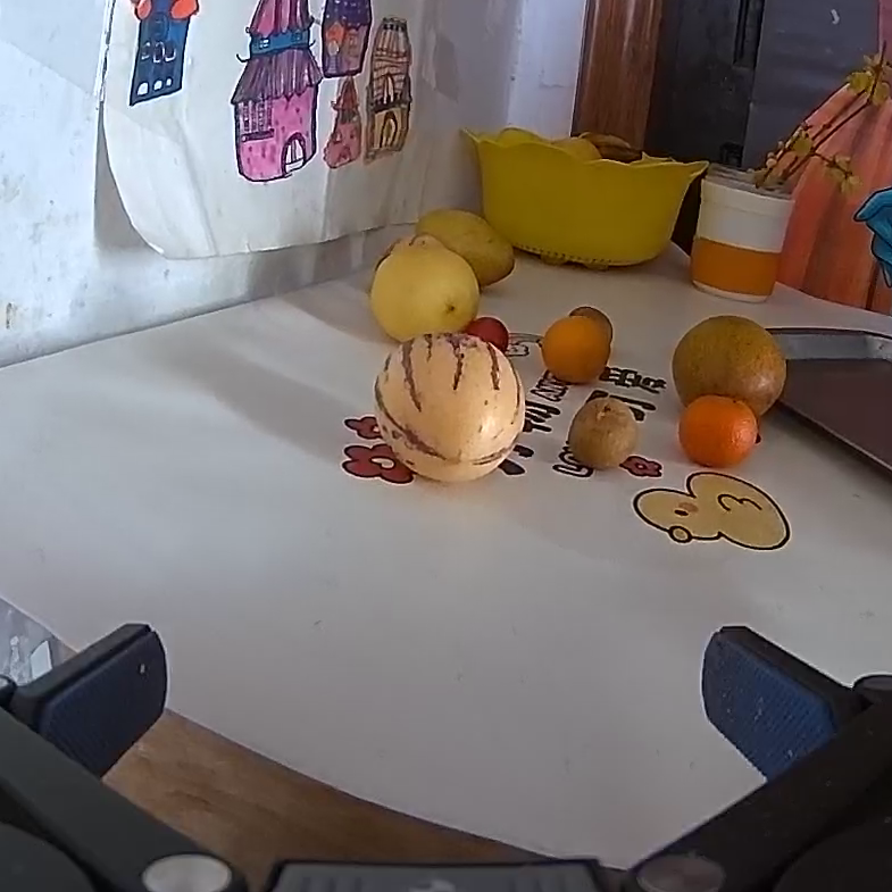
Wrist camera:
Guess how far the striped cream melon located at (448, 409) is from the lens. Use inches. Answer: Somewhere near 11.0 in.
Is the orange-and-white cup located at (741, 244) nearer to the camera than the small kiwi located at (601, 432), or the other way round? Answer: The nearer one is the small kiwi.
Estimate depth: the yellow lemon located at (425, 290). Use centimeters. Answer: That's 42.5 cm.
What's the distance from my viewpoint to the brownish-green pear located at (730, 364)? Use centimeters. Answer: Estimated at 36.6 cm.
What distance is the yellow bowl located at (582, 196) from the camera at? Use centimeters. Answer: I'd estimate 65.6 cm.
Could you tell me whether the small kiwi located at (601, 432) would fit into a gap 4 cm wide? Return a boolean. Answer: True
